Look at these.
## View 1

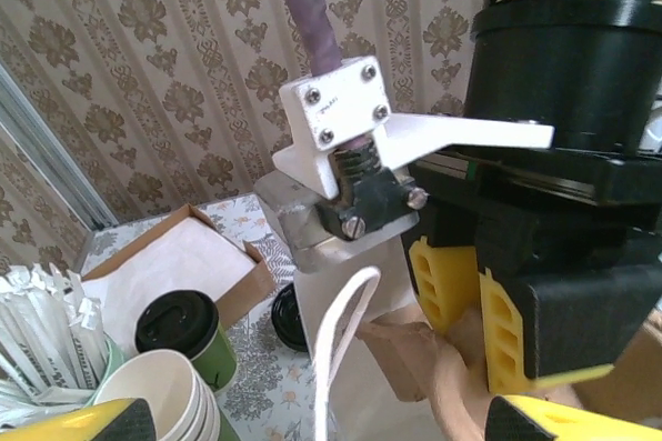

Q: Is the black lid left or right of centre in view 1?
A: left
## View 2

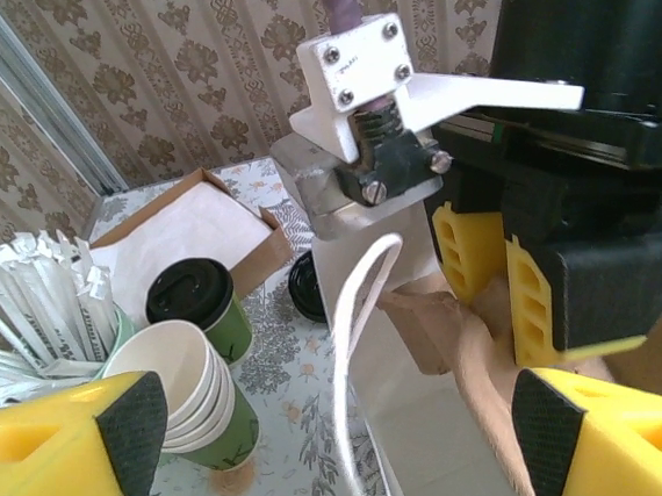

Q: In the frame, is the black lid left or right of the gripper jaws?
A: left
